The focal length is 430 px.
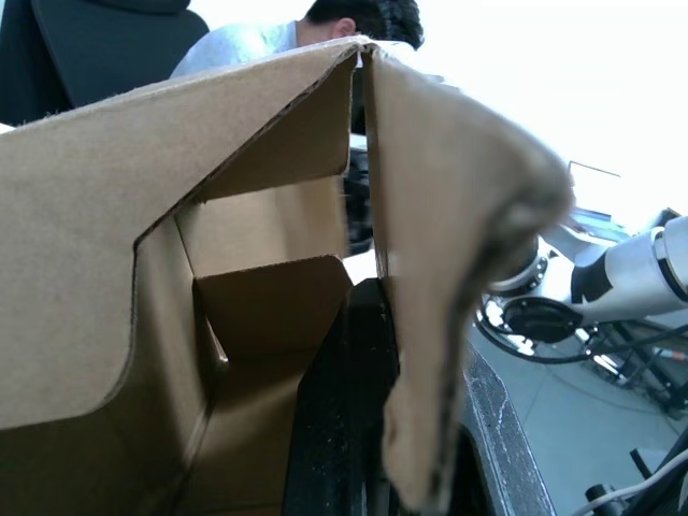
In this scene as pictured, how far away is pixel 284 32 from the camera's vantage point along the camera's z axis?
1000 mm

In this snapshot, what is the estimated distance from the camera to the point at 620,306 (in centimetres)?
33.2

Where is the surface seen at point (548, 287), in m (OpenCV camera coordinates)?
(0.179, 0.028, 0.369)

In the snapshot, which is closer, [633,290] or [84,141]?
[84,141]

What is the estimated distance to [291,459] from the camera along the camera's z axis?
0.058m

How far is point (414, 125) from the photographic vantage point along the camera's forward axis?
6.2cm

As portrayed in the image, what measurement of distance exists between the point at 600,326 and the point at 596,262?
2.49 inches

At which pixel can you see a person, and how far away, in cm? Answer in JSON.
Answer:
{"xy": [355, 18], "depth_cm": 94.0}

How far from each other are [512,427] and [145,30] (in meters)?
1.040

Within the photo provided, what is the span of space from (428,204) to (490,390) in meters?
0.032

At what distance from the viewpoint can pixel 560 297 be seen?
0.363 meters

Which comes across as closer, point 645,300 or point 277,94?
point 277,94

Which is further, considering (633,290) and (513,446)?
(633,290)

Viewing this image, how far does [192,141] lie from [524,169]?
0.124 feet

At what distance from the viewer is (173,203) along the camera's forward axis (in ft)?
0.169

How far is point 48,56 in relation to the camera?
0.791 m

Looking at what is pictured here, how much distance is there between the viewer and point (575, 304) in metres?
0.357

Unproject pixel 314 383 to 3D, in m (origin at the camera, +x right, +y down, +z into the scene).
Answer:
(-0.005, 0.020, 0.067)
